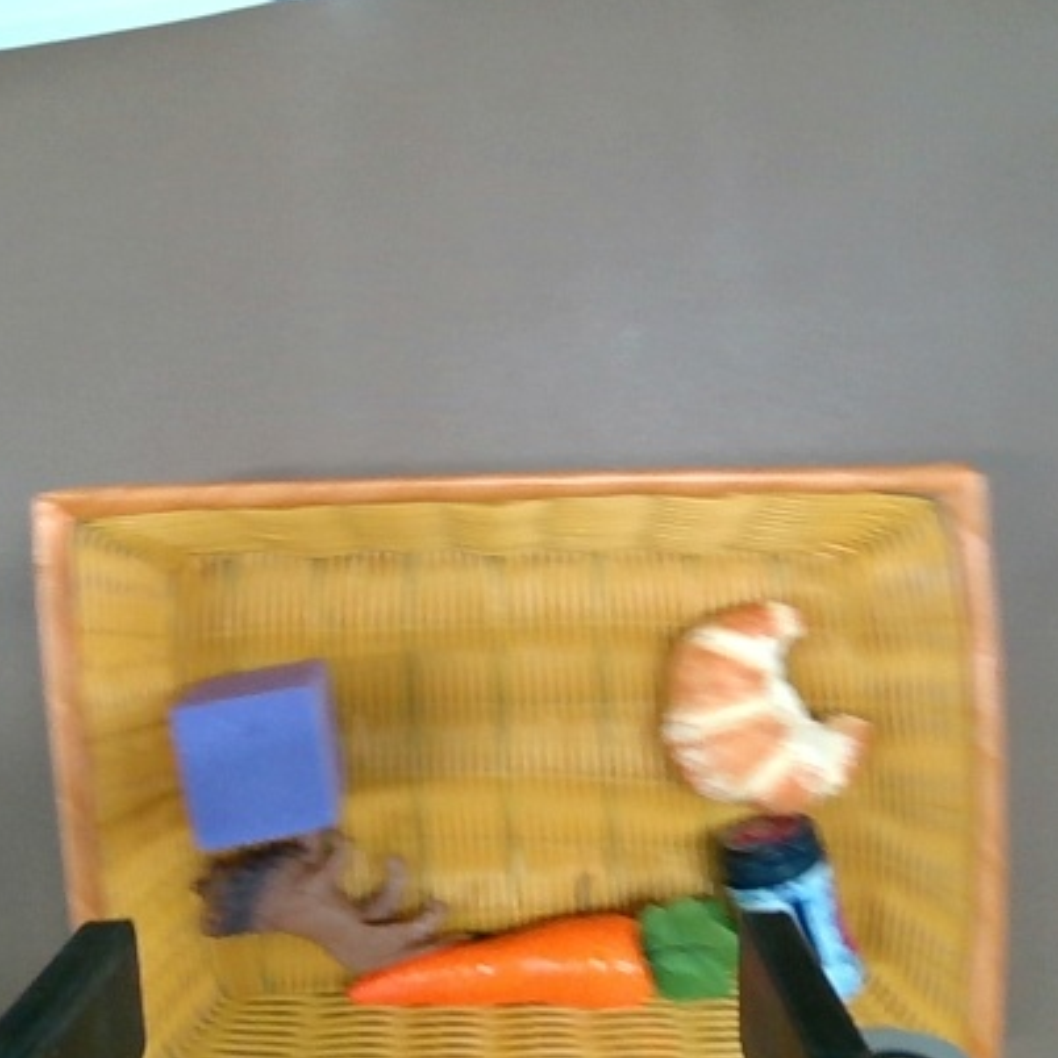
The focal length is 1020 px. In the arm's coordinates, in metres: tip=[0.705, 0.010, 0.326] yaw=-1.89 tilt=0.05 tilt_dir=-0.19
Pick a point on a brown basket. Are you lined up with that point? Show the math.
Brown basket: at (490, 619)
Where the gripper would land: (487, 638)
Error right in the image ≈ 0.002 m
Error up in the image ≈ 0.009 m
Image right, in the arm's axes = (cos(yaw), sin(yaw)) = (cos(-1.89), sin(-1.89)) = (-0.314, -0.949)
Image up, in the arm's axes = (-sin(yaw), cos(yaw)) = (0.949, -0.314)
Move = error right * image right + error up * image up = 0.002 * (-0.314, -0.949) + 0.009 * (0.949, -0.314) = (0.008, -0.005) m
New position = tip + move = (0.705, 0.010) + (0.008, -0.005) = (0.713, 0.005) m
Distance to move = sqrt(0.008^2 + (-0.005)^2) = 0.009 m
Lined up (within 0.02 m)? 0.009 < 0.02, so yes
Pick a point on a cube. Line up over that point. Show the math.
Cube: at (256, 746)
Where the gripper would land: (487, 638)
Error right in the image ≈ -0.096 m
Error up in the image ≈ -0.034 m
Image right, in the arm's axes = (cos(yaw), sin(yaw)) = (cos(-1.89), sin(-1.89)) = (-0.314, -0.949)
Image up, in the arm's axes = (-sin(yaw), cos(yaw)) = (0.949, -0.314)
Move = error right * image right + error up * image up = -0.096 * (-0.314, -0.949) + (-0.034) * (0.949, -0.314) = (-0.002, 0.102) m
New position = tip + move = (0.705, 0.010) + (-0.002, 0.102) = (0.703, 0.112) m
Distance to move = sqrt((-0.002)^2 + 0.102^2) = 0.102 m
Lined up before the move (within 0.02 m)? 0.102 >= 0.02, so no
